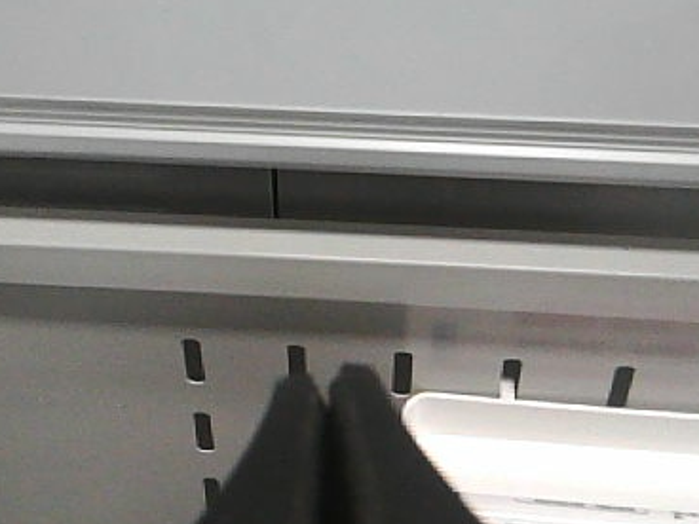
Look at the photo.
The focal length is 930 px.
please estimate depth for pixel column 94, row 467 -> 43.3cm.
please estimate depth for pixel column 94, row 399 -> 40.2cm.
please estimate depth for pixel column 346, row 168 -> 30.3cm.
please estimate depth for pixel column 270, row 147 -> 29.7cm.
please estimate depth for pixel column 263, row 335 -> 37.3cm.
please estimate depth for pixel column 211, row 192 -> 33.3cm.
